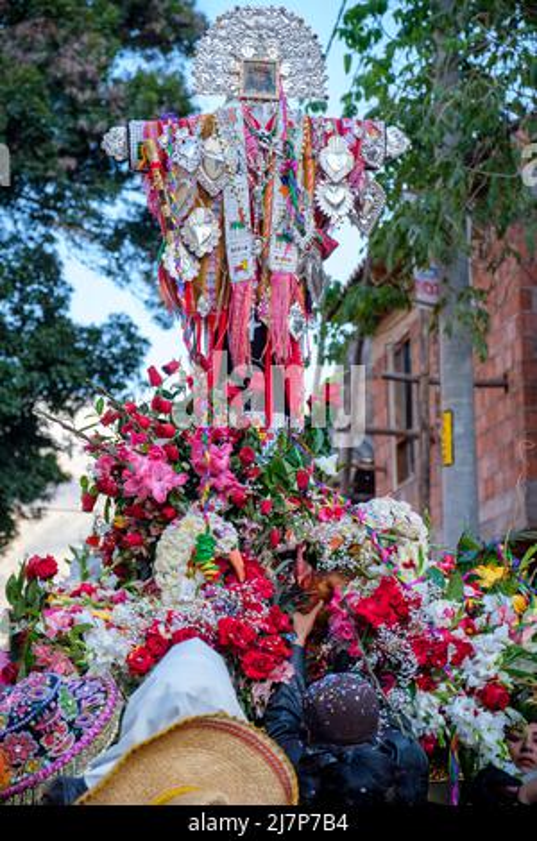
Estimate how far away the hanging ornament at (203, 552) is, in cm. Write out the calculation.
Endpoints: (206, 529), (213, 581)
Actual size ≈ 18.7 cm
Size in the image = sqrt((213 - 206)^2 + (581 - 529)^2) = 52 px
Focal length ≈ 1390 px
Depth = focal length * actual size / size in the image = 1390 * 18.7 / 52 = 499.9 cm
